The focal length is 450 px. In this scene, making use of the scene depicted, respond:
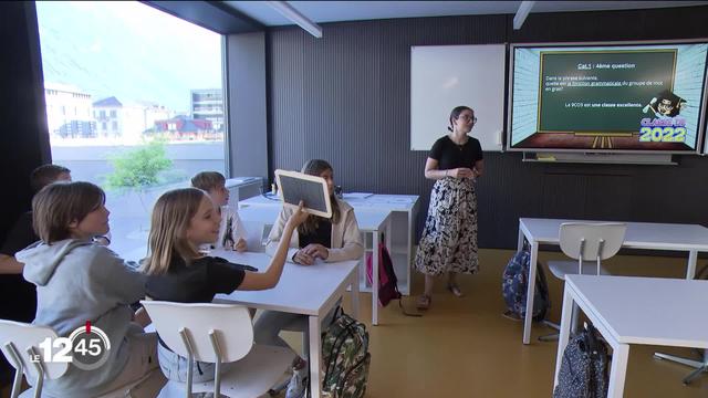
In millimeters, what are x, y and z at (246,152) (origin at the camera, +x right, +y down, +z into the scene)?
(-1091, -476, 4512)

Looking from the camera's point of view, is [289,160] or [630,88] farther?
[289,160]

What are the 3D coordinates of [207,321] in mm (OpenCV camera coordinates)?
(-401, 334, 1220)

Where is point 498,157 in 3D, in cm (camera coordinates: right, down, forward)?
(134, -39, 415)

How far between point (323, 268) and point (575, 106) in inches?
124

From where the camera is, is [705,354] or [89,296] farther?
[705,354]

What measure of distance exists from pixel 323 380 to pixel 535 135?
126 inches

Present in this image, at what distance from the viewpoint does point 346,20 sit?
13.7 ft

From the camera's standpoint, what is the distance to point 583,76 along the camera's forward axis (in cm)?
384

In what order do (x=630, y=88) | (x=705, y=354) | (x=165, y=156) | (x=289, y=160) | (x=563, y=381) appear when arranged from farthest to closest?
(x=289, y=160)
(x=630, y=88)
(x=165, y=156)
(x=705, y=354)
(x=563, y=381)

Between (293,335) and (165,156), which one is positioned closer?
(293,335)

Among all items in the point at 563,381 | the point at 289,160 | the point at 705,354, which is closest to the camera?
the point at 563,381

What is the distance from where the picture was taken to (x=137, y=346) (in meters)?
1.41

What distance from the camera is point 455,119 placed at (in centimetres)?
280

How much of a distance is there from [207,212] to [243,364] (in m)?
0.51

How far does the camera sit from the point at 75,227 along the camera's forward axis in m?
1.30

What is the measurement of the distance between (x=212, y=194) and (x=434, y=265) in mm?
1532

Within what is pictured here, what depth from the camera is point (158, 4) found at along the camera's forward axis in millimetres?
2738

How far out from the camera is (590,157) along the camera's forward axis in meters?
3.93

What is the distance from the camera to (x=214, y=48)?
13.5ft

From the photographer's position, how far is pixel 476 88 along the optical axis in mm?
4027

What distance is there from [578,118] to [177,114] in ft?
10.9

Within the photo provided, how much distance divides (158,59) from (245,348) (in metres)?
2.02
